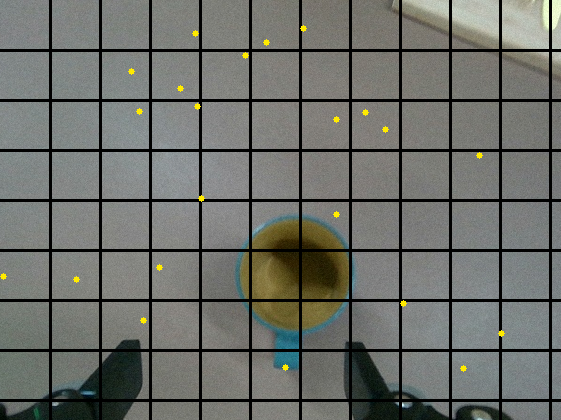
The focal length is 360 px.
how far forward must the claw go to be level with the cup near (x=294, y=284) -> 17.4 cm
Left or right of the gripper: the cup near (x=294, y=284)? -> right
